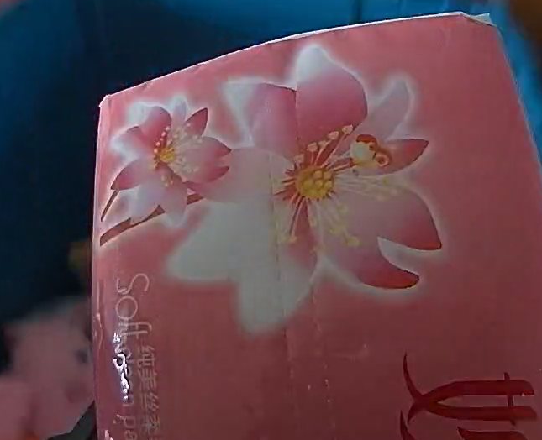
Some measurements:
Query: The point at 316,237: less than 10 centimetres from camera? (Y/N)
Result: Y
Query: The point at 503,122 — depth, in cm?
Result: Roughly 8.0 centimetres.
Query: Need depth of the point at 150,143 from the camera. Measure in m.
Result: Its depth is about 0.096 metres.
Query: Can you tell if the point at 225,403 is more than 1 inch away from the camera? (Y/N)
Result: Y
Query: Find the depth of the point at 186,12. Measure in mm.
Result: Somewhere near 428 millimetres.
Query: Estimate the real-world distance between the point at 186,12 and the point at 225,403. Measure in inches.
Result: Approximately 16.3 inches.
